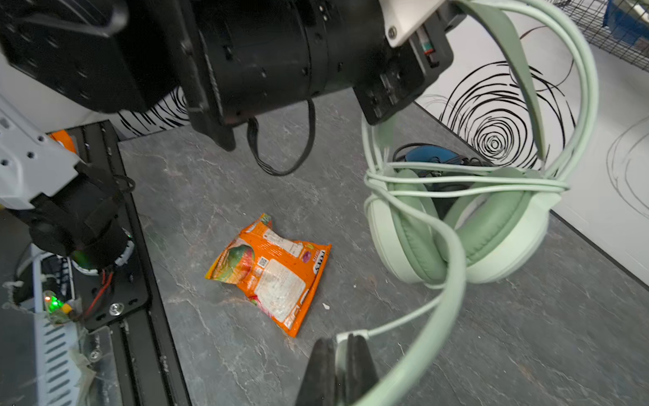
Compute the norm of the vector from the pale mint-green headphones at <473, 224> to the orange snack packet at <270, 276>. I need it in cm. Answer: The actual distance between the pale mint-green headphones at <473, 224> and the orange snack packet at <270, 276> is close to 26.8 centimetres.
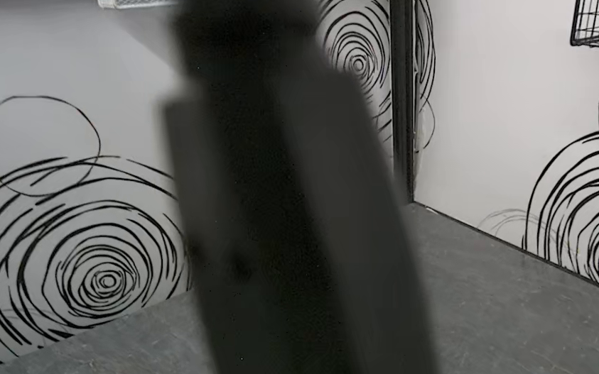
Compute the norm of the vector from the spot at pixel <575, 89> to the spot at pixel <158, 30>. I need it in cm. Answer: The actual distance between the spot at pixel <575, 89> and the spot at pixel <158, 30> is close to 56.7 centimetres.
